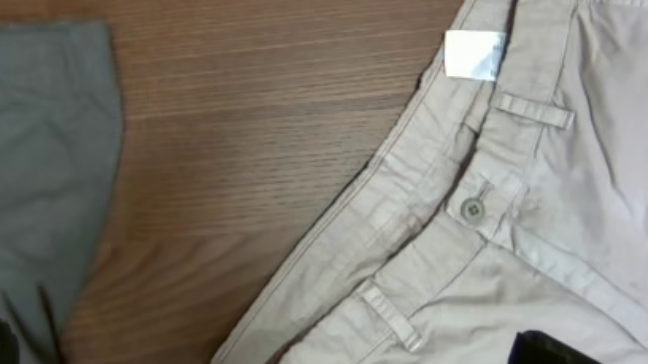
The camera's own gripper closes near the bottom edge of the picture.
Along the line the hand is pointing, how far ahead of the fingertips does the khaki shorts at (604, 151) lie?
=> Roughly 0.244 meters
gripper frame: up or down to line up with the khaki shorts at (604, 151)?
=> Down
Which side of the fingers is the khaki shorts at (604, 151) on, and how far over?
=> 0.228 meters right
